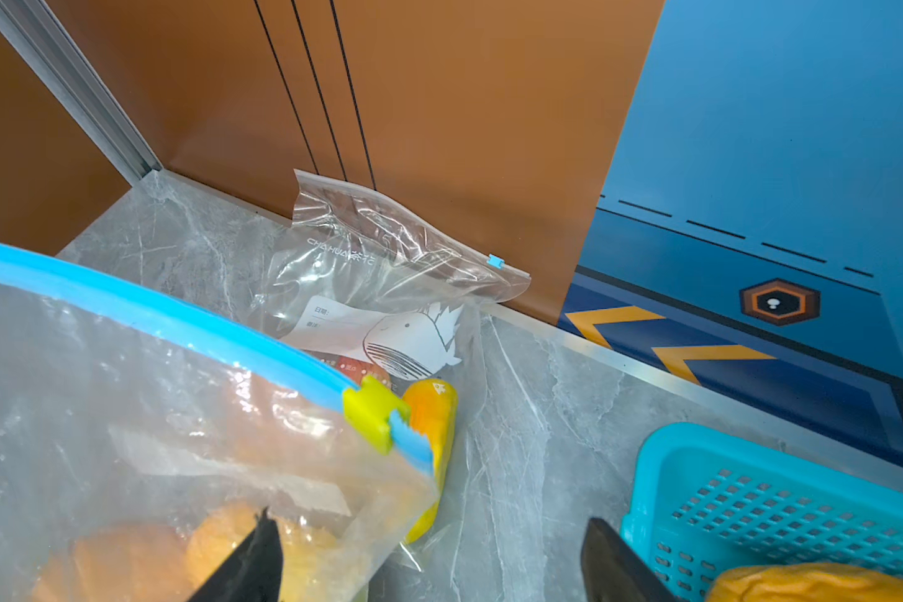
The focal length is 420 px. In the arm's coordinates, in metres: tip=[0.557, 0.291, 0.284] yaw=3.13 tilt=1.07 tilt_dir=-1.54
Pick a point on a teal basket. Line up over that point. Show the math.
Teal basket: pixel (733, 504)
Where the gripper would land: (460, 591)
Error right in the image ~ 0.182 m
Error up in the image ~ 0.044 m
Image right, in the arm's axes = (cos(yaw), sin(yaw)) = (cos(3.13), sin(3.13)) = (-1.000, 0.012)
Image up, in the arm's axes = (-sin(yaw), cos(yaw)) = (-0.012, -1.000)
Move = error right * image right + error up * image up = 0.182 * (-1.000, 0.012) + 0.044 * (-0.012, -1.000) = (-0.183, -0.042) m
New position = tip + move = (0.557, 0.291) + (-0.183, -0.042) = (0.374, 0.249) m
Distance to move = sqrt((-0.183)**2 + (-0.042)**2) = 0.188 m
Already lined up (within 0.02 m)? 0.188 >= 0.02, so no
